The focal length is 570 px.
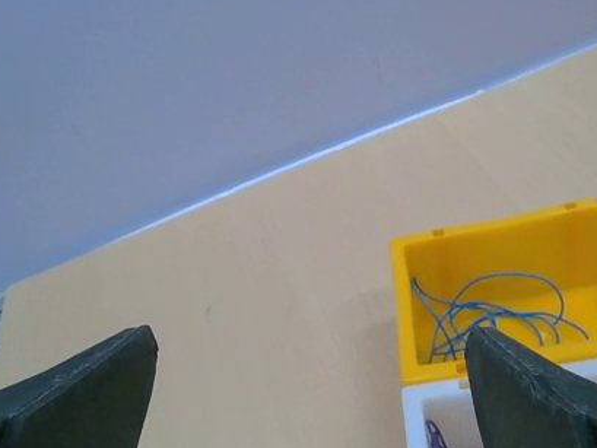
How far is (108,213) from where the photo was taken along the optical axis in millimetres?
628

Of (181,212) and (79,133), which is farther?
(181,212)

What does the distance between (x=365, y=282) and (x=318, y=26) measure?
0.26 m

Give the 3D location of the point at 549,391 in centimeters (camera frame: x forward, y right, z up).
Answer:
(9.3, 4.3, -2.9)

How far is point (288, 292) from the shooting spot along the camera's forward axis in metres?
0.50

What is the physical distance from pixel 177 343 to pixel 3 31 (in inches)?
11.79

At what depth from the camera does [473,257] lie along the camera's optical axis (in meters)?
0.39

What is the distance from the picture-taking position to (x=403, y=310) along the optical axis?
1.140 ft

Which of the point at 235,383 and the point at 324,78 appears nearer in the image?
the point at 235,383

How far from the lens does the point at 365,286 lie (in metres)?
0.48

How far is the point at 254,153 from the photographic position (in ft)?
2.06

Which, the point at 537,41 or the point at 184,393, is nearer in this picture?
the point at 184,393

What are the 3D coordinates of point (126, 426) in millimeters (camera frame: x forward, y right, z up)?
(130, -40, -47)

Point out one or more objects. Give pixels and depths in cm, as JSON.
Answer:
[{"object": "yellow bin", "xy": [504, 226], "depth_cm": 37.5}]

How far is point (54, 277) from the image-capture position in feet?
2.04

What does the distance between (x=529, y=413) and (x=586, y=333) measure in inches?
12.38

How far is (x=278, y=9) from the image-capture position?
54.6cm

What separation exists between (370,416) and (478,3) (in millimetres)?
431
